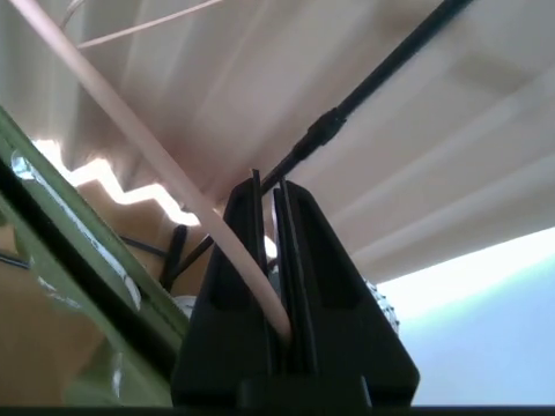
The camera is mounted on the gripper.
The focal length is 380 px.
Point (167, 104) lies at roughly 82.4 cm from the camera.
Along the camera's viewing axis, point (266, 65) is 70.6 cm out.
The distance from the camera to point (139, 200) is 118.3 cm.
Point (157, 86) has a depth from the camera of 77.8 cm.
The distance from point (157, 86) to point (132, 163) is 35.1 cm.
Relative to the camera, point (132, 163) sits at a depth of 105.8 cm.
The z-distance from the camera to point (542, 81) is 69.8 cm.
